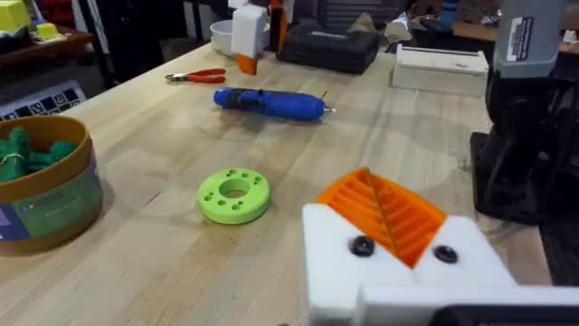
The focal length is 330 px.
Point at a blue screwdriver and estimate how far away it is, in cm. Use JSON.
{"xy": [292, 105], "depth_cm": 56.9}
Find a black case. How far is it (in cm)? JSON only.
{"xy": [342, 52], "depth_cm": 75.9}
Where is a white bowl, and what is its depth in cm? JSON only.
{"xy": [222, 27], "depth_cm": 85.9}
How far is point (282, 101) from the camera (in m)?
0.573
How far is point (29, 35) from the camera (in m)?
1.244
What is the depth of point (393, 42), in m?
1.204
